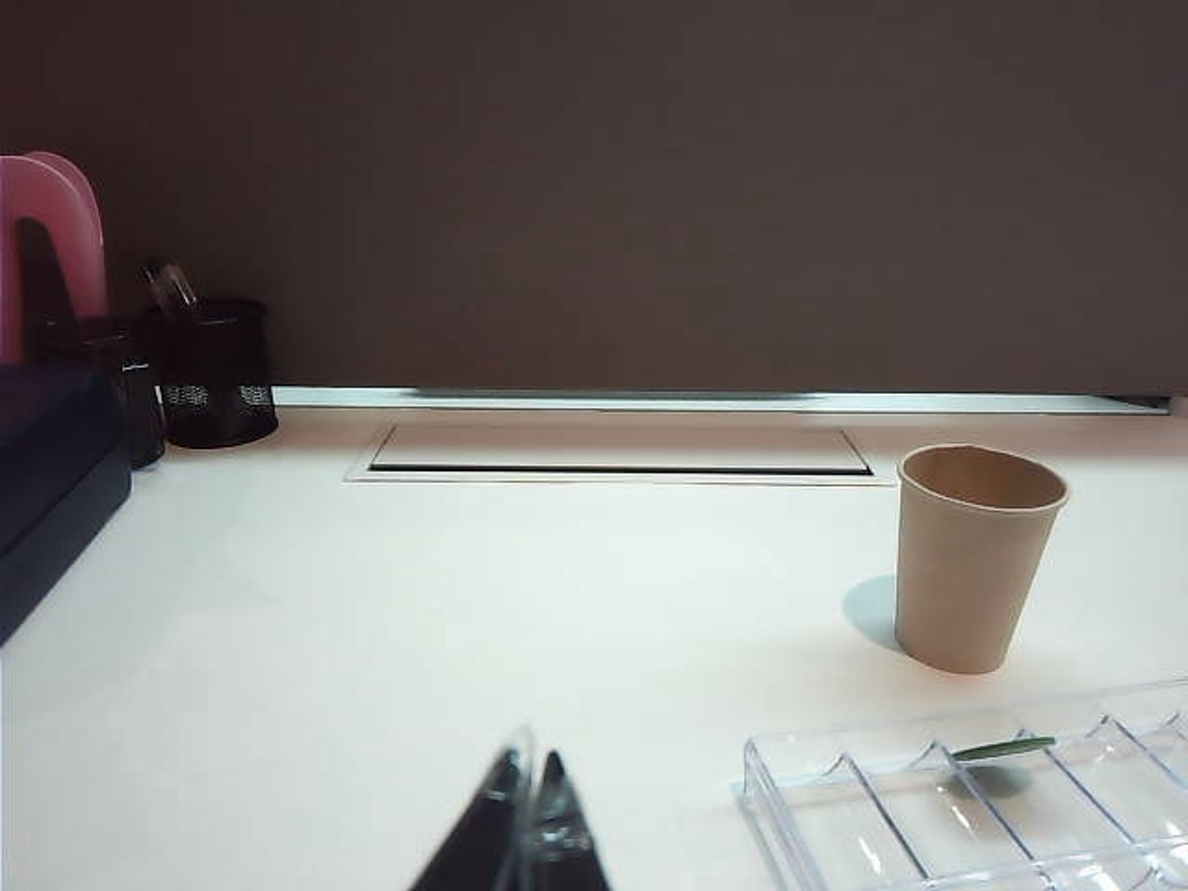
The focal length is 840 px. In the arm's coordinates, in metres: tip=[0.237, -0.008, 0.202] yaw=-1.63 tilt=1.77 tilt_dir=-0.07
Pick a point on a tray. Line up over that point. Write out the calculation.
Tray: pixel (799, 787)
Where the gripper would land: below the image
Offset right in the image ≈ 0.078 m
Offset up in the image ≈ 0.194 m
Image right, in the arm's axes = (cos(yaw), sin(yaw)) = (cos(-1.63), sin(-1.63)) = (-0.059, -0.998)
Image up, in the arm's axes = (-sin(yaw), cos(yaw)) = (0.998, -0.059)
Move = offset right × image right + offset up × image up = 0.078 × (-0.059, -0.998) + 0.194 × (0.998, -0.059) = (0.189, -0.089) m
Target = tip + move = (0.237, -0.008) + (0.189, -0.089) = (0.426, -0.097) m
Distance to move = √(0.189² + (-0.089)²) = 0.209 m
Lined up before moving (within 0.02 m)? 0.209 ≥ 0.02, so no
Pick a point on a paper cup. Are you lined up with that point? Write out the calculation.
Paper cup: pixel (973, 559)
Where the gripper would land: below the image
Offset right in the image ≈ 0.165 m
Offset up in the image ≈ 0.260 m
Image right, in the arm's axes = (cos(yaw), sin(yaw)) = (cos(-1.63), sin(-1.63)) = (-0.059, -0.998)
Image up, in the arm's axes = (-sin(yaw), cos(yaw)) = (0.998, -0.059)
Move = offset right × image right + offset up × image up = 0.165 × (-0.059, -0.998) + 0.260 × (0.998, -0.059) = (0.250, -0.180) m
Target = tip + move = (0.237, -0.008) + (0.250, -0.180) = (0.487, -0.188) m
Distance to move = √(0.250² + (-0.180)²) = 0.308 m
Lined up (within 0.02 m)? 0.308 ≥ 0.02, so no
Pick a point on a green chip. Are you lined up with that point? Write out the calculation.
Green chip: pixel (1003, 748)
Where the gripper would land: below the image
Offset right in the image ≈ 0.153 m
Offset up in the image ≈ 0.190 m
Image right, in the arm's axes = (cos(yaw), sin(yaw)) = (cos(-1.63), sin(-1.63)) = (-0.059, -0.998)
Image up, in the arm's axes = (-sin(yaw), cos(yaw)) = (0.998, -0.059)
Move = offset right × image right + offset up × image up = 0.153 × (-0.059, -0.998) + 0.190 × (0.998, -0.059) = (0.181, -0.164) m
Target = tip + move = (0.237, -0.008) + (0.181, -0.164) = (0.418, -0.172) m
Distance to move = √(0.181² + (-0.164)²) = 0.244 m
Lined up (within 0.02 m)? 0.244 ≥ 0.02, so no
